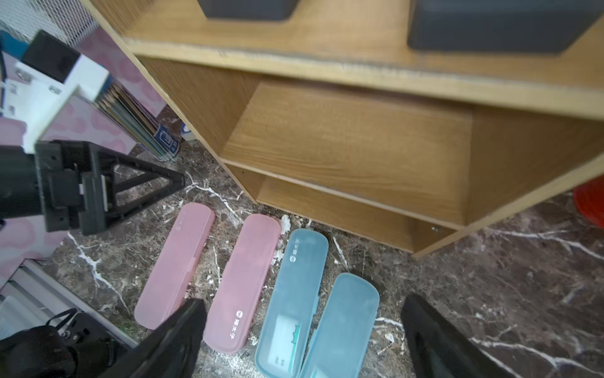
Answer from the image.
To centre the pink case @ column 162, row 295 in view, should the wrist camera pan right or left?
left
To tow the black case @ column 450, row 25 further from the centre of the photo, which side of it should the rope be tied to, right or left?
right
